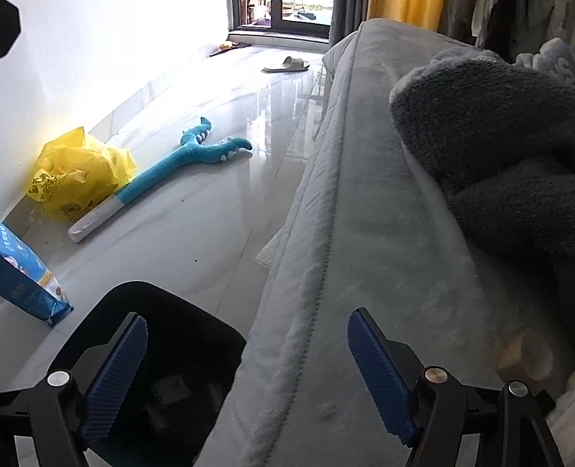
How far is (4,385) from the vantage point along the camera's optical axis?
450 millimetres

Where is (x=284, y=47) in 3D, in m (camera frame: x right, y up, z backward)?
(0.016, 1.214, -1.807)

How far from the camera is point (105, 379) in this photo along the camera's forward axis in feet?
0.231

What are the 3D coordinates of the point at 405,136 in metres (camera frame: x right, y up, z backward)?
(0.123, 0.097, -0.296)

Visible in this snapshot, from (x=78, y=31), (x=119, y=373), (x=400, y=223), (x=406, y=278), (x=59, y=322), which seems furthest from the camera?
(x=78, y=31)

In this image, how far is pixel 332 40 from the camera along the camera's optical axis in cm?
155.1

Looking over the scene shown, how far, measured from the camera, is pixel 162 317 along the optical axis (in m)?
0.364

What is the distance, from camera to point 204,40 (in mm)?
1590

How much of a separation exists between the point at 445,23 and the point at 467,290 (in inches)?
71.52

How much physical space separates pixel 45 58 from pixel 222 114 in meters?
0.727

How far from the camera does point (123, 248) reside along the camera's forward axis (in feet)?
2.456

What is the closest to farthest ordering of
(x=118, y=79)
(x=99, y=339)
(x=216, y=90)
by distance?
(x=99, y=339) < (x=118, y=79) < (x=216, y=90)

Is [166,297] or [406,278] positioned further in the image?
[166,297]

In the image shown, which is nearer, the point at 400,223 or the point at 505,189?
the point at 505,189

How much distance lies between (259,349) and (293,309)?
1.71 inches

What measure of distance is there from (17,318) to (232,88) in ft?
4.200

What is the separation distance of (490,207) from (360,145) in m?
0.175

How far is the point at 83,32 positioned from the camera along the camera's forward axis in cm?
74.5

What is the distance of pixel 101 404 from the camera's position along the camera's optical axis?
6.5cm

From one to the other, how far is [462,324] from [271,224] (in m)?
0.664

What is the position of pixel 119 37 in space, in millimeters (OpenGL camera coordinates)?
(-633, 775, -926)

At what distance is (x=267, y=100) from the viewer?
1287 mm

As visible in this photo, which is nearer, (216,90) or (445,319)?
(445,319)
